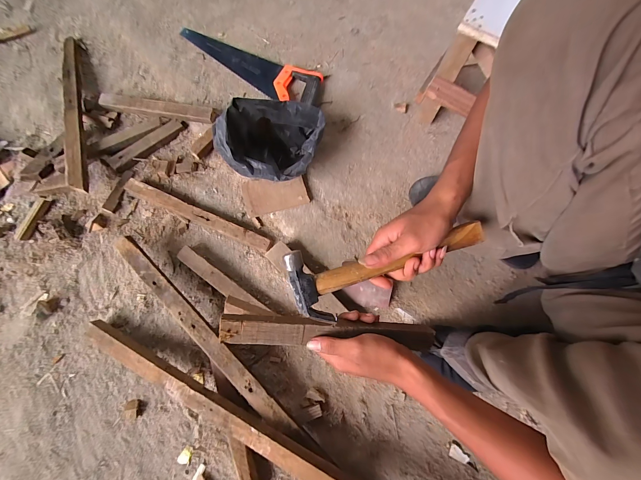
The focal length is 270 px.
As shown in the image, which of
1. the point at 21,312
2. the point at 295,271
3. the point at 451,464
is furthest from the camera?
the point at 21,312

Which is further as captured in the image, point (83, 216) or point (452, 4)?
point (452, 4)

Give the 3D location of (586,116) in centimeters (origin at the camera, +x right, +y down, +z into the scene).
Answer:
(18.5, -8.6, 19.0)

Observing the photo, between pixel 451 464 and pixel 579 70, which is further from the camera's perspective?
pixel 451 464

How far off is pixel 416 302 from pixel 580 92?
403 millimetres

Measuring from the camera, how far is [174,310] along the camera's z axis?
0.472m

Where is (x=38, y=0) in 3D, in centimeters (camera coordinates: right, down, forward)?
(-74.8, -63.6, 72.6)

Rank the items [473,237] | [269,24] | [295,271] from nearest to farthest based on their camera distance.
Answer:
[295,271], [473,237], [269,24]

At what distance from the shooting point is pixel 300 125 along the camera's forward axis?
0.572 meters

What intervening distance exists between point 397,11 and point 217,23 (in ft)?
1.591

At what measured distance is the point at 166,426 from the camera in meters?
0.464

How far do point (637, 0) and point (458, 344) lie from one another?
16.74 inches

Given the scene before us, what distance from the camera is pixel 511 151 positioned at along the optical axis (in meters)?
0.262

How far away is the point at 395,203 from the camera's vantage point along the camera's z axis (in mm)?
579

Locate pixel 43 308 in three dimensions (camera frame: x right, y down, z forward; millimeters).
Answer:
(-501, 125, 496)

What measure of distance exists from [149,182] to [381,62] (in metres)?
0.627

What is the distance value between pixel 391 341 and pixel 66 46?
0.977 metres

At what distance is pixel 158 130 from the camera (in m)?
0.607

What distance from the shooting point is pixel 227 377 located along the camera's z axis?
0.451 meters

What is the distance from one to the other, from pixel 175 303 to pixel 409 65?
2.519ft

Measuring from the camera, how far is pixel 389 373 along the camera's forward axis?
12.22 inches

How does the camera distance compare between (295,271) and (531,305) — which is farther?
(531,305)

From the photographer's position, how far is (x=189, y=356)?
0.497 metres
